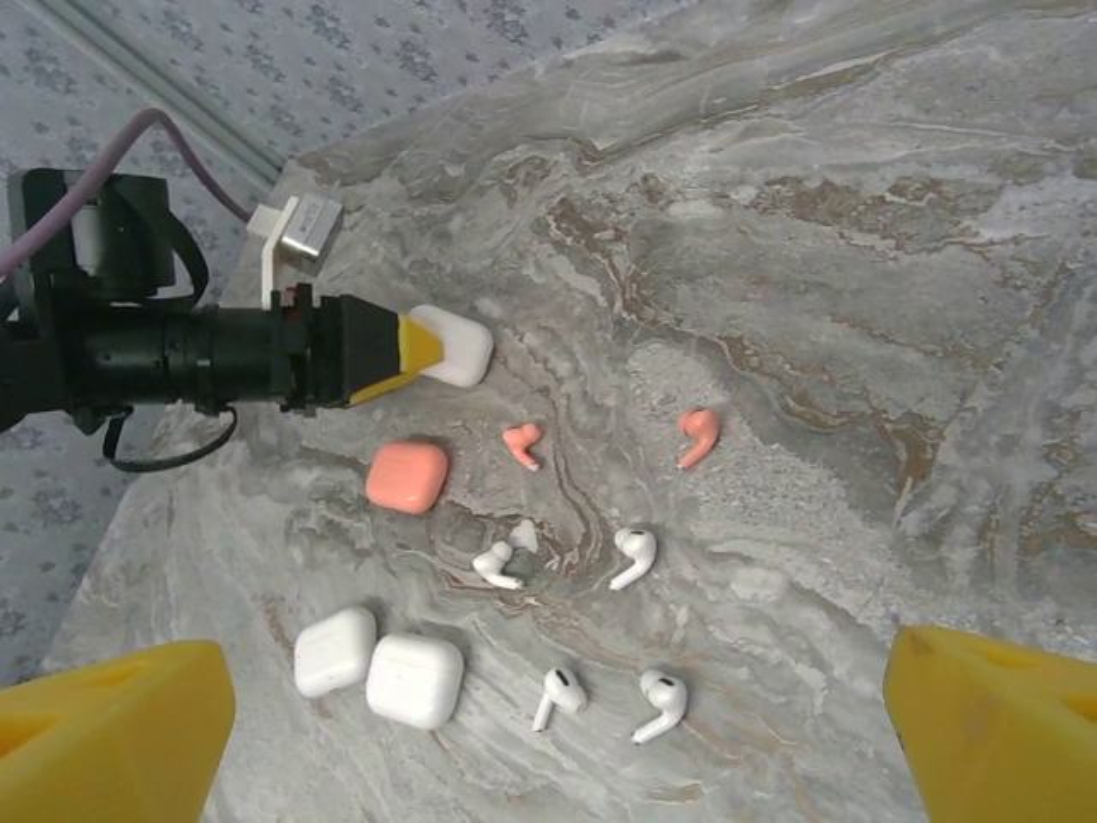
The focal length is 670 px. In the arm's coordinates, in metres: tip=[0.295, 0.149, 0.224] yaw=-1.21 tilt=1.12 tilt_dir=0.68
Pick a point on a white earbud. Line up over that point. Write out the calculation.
White earbud: at (664, 690)
Spot straight below the gripper: (873, 771)
Gap right in the picture ≈ -0.072 m
Gap up in the picture ≈ 0.035 m
Picture right, in the arm's axes = (cos(yaw), sin(yaw)) = (cos(-1.21), sin(-1.21)) = (0.353, -0.936)
Picture up, in the arm's axes = (-sin(yaw), cos(yaw)) = (0.936, 0.353)
Move = gap right × picture right + gap up × picture up = -0.072 × (0.353, -0.936) + 0.035 × (0.936, 0.353) = (0.007, 0.080) m
Target = tip + move = (0.295, 0.149) + (0.007, 0.080) = (0.302, 0.229) m
Distance to move = √(0.007² + 0.080²) = 0.080 m
Lined up to begin with (within 0.02 m)? 0.080 ≥ 0.02, so no
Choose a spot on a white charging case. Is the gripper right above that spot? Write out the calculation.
White charging case: at (417, 669)
Spot straight below the gripper: (873, 771)
Gap right in the picture ≈ -0.207 m
Gap up in the picture ≈ 0.060 m
Picture right, in the arm's axes = (cos(yaw), sin(yaw)) = (cos(-1.21), sin(-1.21)) = (0.353, -0.936)
Picture up, in the arm's axes = (-sin(yaw), cos(yaw)) = (0.936, 0.353)
Move = gap right × picture right + gap up × picture up = -0.207 × (0.353, -0.936) + 0.060 × (0.936, 0.353) = (-0.017, 0.215) m
Target = tip + move = (0.295, 0.149) + (-0.017, 0.215) = (0.278, 0.364) m
Distance to move = √((-0.017)² + 0.215²) = 0.216 m
Lined up (within 0.02 m)? 0.216 ≥ 0.02, so no
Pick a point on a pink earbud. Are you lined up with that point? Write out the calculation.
Pink earbud: at (698, 424)
Spot straight below the gripper: (873, 771)
Gap right in the picture ≈ -0.037 m
Gap up in the picture ≈ 0.153 m
Picture right, in the arm's axes = (cos(yaw), sin(yaw)) = (cos(-1.21), sin(-1.21)) = (0.353, -0.936)
Picture up, in the arm's axes = (-sin(yaw), cos(yaw)) = (0.936, 0.353)
Move = gap right × picture right + gap up × picture up = -0.037 × (0.353, -0.936) + 0.153 × (0.936, 0.353) = (0.130, 0.089) m
Target = tip + move = (0.295, 0.149) + (0.130, 0.089) = (0.425, 0.238) m
Distance to move = √(0.130² + 0.089²) = 0.158 m
Lined up (within 0.02 m)? 0.158 ≥ 0.02, so no
